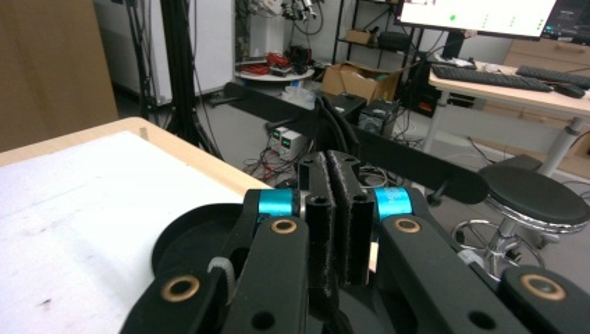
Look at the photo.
Along the viewing direction, how far away is the point at (294, 113)?
Options: 0.2 feet | 0.9 feet | 0.4 feet | 0.1 feet
0.9 feet

hey which is further back, the point at (288, 85) or the point at (92, 14)
Options: the point at (288, 85) | the point at (92, 14)
the point at (288, 85)

distance camera the point at (407, 36)
Options: 30.4 feet | 4.7 feet | 16.2 feet | 8.7 feet
8.7 feet

Distance of the point at (575, 242) relative to the point at (92, 14)?
Options: 8.8 feet | 5.4 feet
8.8 feet

How far is the point at (70, 45) from where the picture was taken?
Options: 2.7 feet | 5.2 feet
5.2 feet

